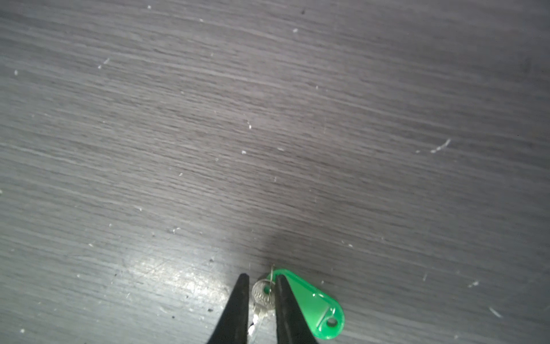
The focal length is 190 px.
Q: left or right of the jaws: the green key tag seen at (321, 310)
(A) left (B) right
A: B
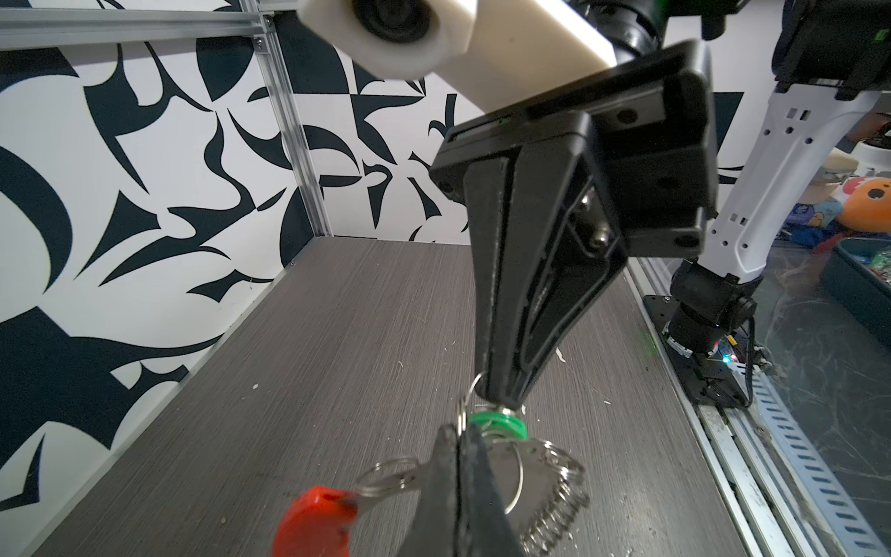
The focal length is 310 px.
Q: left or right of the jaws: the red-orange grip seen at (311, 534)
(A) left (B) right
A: A
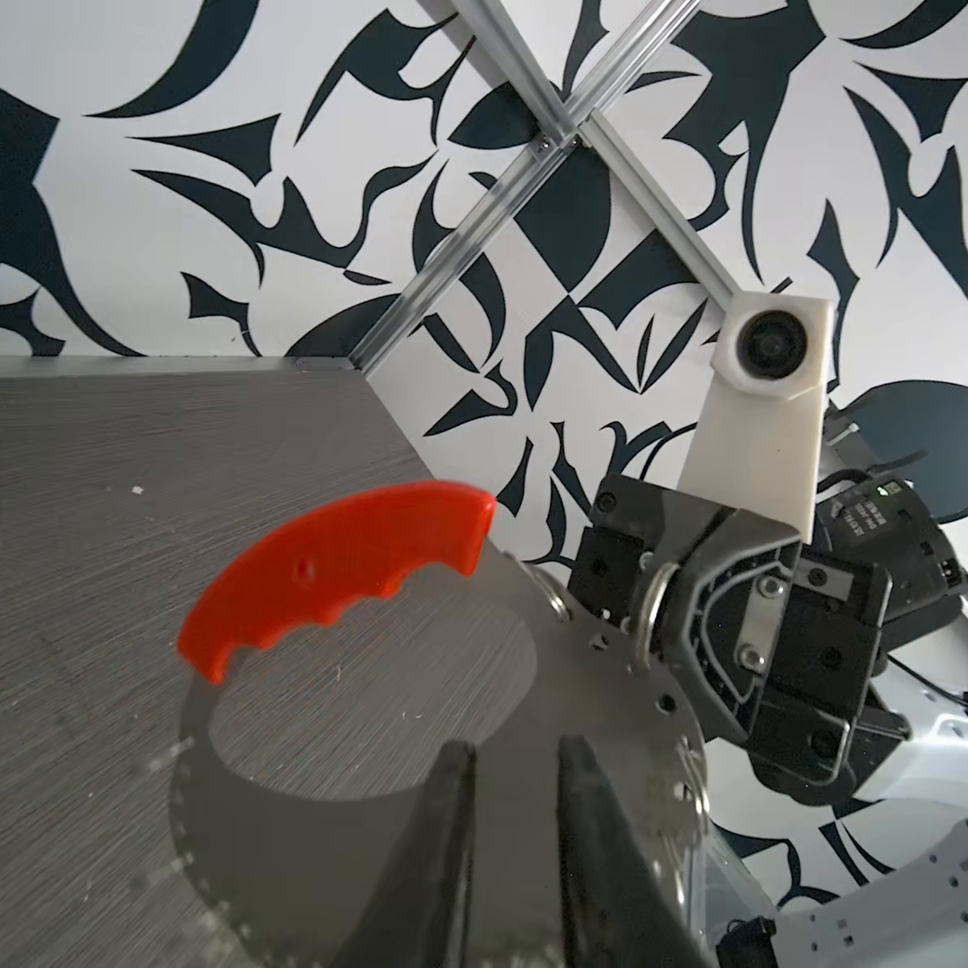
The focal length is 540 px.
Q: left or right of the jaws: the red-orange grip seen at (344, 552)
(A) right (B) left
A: B
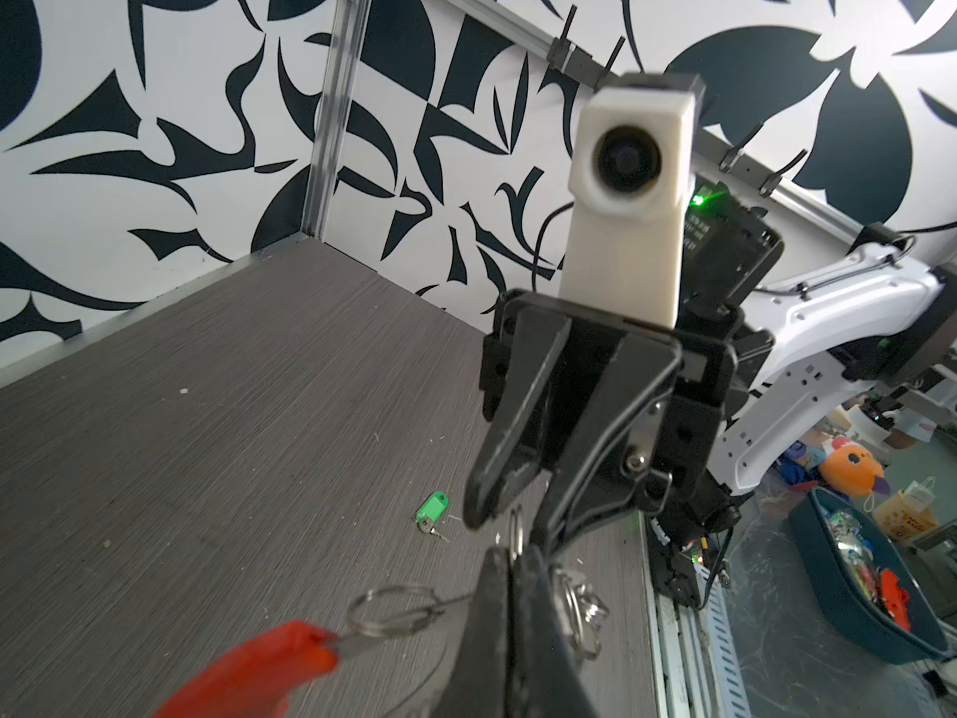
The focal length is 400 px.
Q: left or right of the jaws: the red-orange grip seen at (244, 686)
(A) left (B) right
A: A
